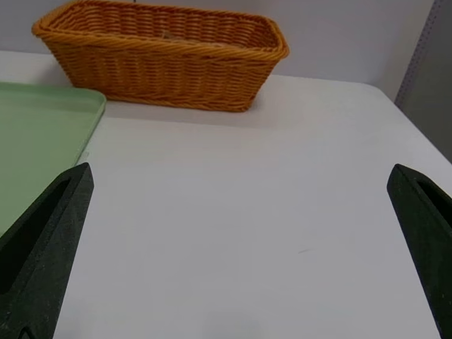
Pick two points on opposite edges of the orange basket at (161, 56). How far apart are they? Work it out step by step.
Actual size ≈ 25.9 cm
Opposite edges: (45, 44), (274, 66)
Size in pixels = √((274 - 45)² + (66 - 44)²) = 230 px
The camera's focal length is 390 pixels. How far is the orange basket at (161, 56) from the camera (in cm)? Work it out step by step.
Distance = focal length · actual size / size in pixels = 390 · 25.9 / 230 = 43.9 cm
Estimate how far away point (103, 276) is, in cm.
26.0
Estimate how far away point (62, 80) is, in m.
0.523
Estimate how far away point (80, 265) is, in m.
0.266
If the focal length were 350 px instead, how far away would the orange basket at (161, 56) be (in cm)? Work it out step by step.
Distance = focal length · actual size / size in pixels = 350 · 25.9 / 230 = 39.4 cm
